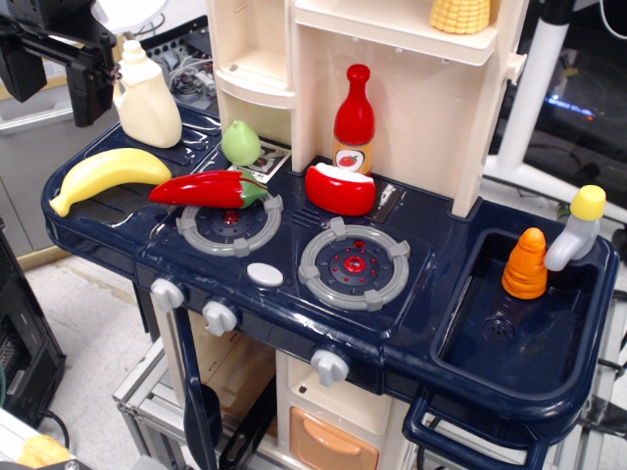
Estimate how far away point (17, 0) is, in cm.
34.4
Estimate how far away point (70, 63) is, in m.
0.364
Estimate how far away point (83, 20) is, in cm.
36.4
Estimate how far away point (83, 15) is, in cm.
36.7
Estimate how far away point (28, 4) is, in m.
0.343
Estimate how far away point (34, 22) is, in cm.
35.1
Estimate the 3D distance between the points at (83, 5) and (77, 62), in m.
0.041
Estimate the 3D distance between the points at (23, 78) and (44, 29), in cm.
6.3
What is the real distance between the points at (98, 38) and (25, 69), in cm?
8.1
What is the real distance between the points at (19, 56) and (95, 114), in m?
0.062
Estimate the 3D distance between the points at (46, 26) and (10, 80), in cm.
6.4
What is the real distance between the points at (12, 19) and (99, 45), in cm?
5.8
